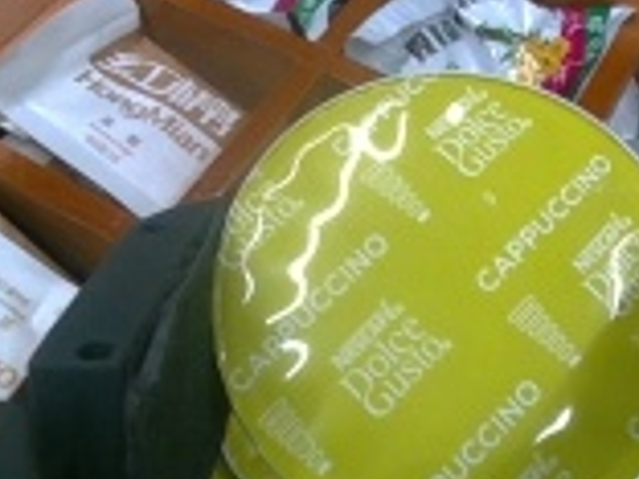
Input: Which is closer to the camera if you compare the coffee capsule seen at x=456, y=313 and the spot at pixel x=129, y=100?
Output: The coffee capsule seen at x=456, y=313
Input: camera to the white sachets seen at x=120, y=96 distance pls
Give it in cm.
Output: 22.0cm
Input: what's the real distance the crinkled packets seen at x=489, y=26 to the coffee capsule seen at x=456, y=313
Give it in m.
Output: 0.162m
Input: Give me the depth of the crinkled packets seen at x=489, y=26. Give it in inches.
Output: 9.2in
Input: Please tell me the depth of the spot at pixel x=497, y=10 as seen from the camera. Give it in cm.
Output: 23.8cm
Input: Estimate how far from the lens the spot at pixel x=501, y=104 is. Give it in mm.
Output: 93mm
